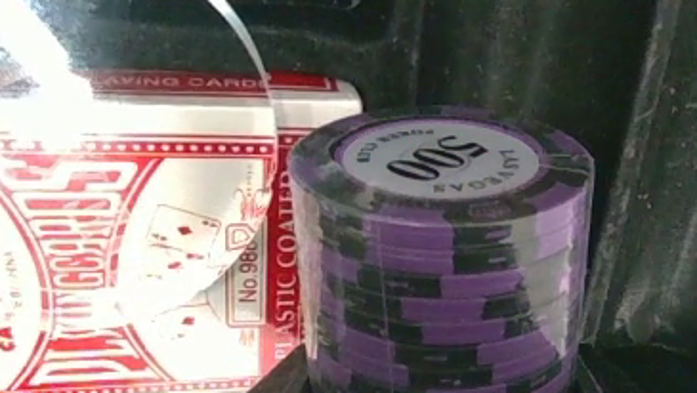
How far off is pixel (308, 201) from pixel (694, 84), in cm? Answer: I get 10.3 centimetres.
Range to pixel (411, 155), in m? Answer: Its depth is about 0.110 metres.
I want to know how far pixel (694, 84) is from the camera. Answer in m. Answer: Looks like 0.167 metres.
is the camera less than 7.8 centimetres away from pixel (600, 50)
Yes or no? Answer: No
